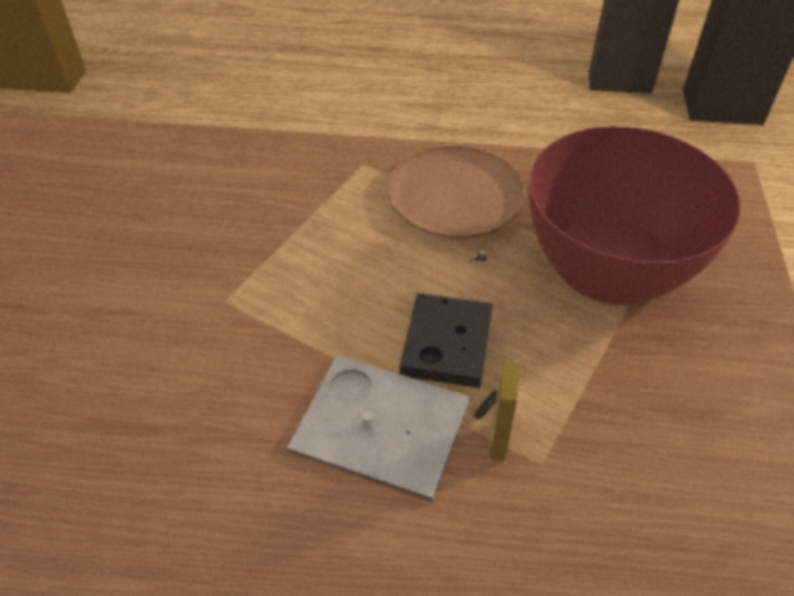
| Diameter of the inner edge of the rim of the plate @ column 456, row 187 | 179 millimetres |
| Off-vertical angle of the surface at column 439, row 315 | 90 degrees |
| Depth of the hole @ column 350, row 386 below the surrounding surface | 6 millimetres |
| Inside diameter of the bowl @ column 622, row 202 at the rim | 228 millimetres |
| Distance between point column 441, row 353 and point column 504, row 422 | 145 millimetres |
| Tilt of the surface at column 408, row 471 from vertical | 90 degrees |
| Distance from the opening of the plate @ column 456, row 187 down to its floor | 14 millimetres |
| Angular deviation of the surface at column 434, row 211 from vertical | 90 degrees |
